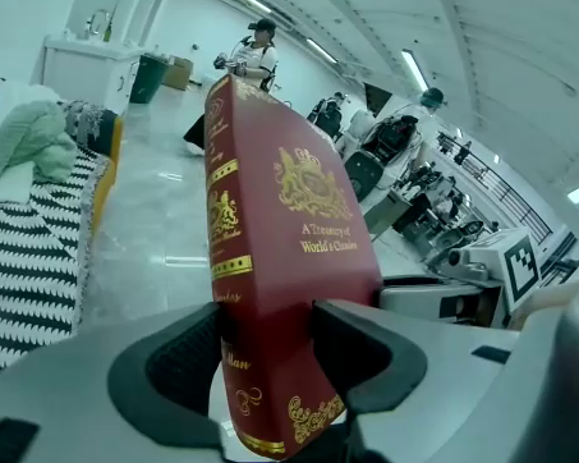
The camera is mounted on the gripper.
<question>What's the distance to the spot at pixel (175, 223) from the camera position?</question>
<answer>I'd estimate 3.6 ft.</answer>
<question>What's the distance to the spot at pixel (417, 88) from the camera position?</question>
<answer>I'd estimate 10.4 ft.</answer>
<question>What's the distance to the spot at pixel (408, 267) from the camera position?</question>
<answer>I'd estimate 9.2 ft.</answer>
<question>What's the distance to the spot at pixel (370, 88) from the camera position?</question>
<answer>I'd estimate 14.6 ft.</answer>
